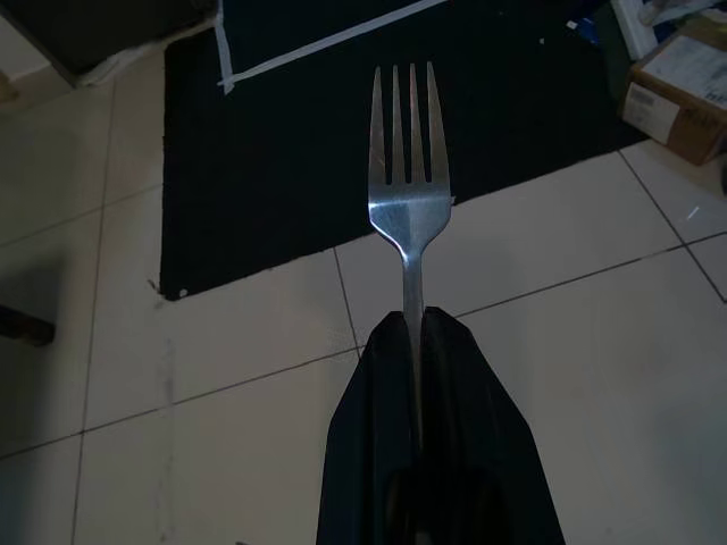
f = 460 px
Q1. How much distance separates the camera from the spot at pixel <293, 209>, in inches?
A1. 37.3

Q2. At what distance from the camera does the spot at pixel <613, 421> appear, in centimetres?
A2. 62.2

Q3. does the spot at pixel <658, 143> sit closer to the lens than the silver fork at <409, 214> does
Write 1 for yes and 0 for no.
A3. 0

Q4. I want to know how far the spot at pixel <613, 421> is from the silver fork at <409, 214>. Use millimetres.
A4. 632

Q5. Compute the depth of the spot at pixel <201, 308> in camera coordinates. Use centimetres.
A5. 89.8

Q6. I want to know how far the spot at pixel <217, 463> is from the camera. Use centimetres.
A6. 75.3

